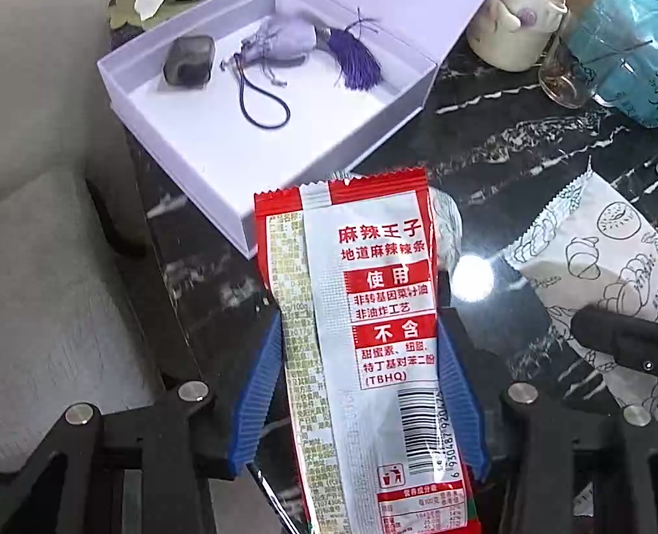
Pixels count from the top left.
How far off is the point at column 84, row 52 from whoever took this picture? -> 54.0 cm
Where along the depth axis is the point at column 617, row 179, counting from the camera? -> 41.3 cm
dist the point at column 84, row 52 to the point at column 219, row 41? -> 33.9 cm
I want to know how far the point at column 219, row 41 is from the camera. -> 42.5 cm
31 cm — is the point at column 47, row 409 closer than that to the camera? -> No
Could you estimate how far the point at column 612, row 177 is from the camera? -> 41.2 cm
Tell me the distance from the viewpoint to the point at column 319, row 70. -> 41.9 cm
